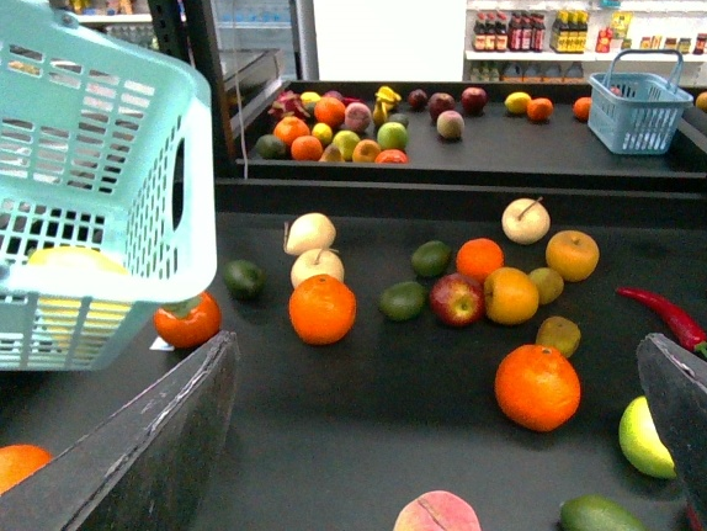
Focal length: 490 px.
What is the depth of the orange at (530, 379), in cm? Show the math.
Physical span: about 9.8 cm
Edges: (510, 352), (563, 423)
Apparent span = sqrt((563 - 510)^2 + (423 - 352)^2) = 89 px
Depth = focal length * physical span / apparent span = 490 * 9.8 / 89 = 54.0 cm
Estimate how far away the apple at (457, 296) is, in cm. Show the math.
Physical span: about 7.9 cm
Edges: (457, 272), (457, 325)
Apparent span = 325 - 272 = 53 px
Depth = focal length * physical span / apparent span = 490 * 7.9 / 53 = 73.0 cm
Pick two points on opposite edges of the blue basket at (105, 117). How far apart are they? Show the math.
Physical span: about 29.6 cm
Edges: (108, 37), (108, 364)
Apparent span = 364 - 37 = 327 px
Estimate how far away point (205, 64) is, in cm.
94.9
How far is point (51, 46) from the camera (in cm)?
43.5
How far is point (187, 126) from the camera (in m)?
0.431
